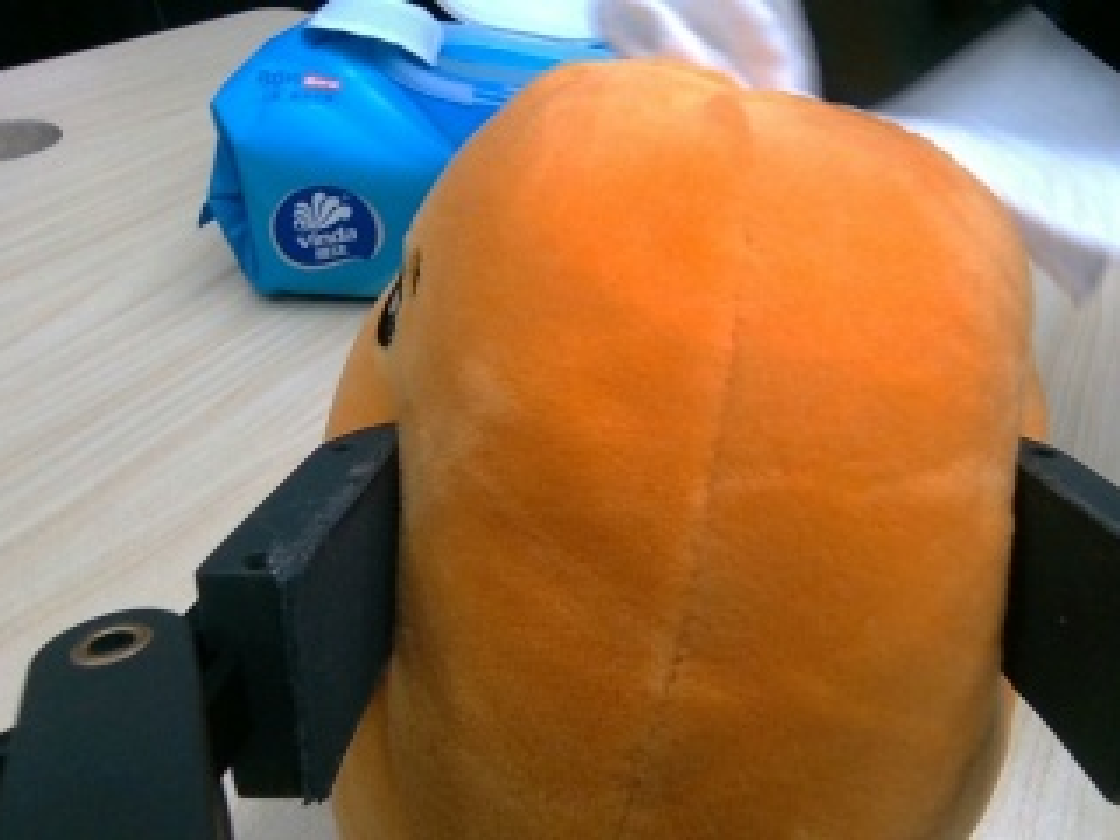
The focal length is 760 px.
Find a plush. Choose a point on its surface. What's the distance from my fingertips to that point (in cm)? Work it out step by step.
Where the fingertips would meet: pixel (676, 470), depth ≈ 11.4 cm
Plush: pixel (691, 365), depth ≈ 6.2 cm
Ahead = object depth − fingertip depth = 6.2 − 11.4 = -5.2 cm
Right of the fingertips ≈ -0.3 cm
Down from the fingertips ≈ -1.2 cm
Total distance = √(ahead² + right² + down²) = √((-5.2)² + (-0.3)² + (-1.2)²) = 5.3 cm
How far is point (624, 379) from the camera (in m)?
0.062
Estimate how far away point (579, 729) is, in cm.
6.5
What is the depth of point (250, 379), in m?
0.239
